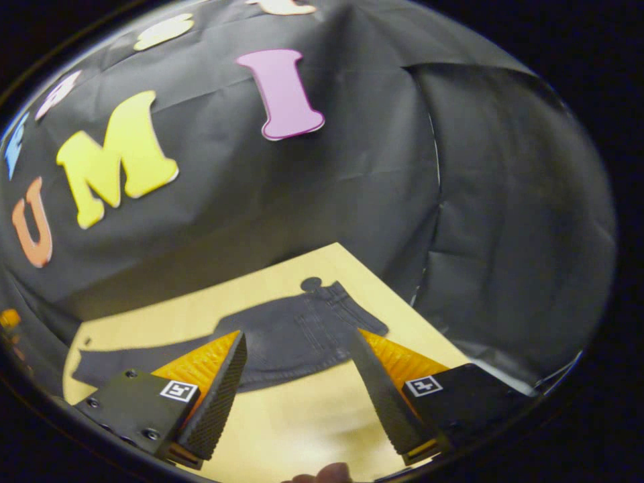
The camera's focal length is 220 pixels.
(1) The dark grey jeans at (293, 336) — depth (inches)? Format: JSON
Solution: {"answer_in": 14.1}
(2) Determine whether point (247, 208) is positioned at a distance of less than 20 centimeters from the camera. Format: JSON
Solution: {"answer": false}
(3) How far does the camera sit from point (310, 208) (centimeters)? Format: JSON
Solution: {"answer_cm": 55.8}
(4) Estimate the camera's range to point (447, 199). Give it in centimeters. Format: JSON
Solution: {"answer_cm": 65.3}
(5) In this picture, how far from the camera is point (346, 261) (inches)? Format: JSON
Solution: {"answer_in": 21.7}
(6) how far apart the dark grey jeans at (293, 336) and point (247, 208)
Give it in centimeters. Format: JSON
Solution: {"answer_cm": 33.8}
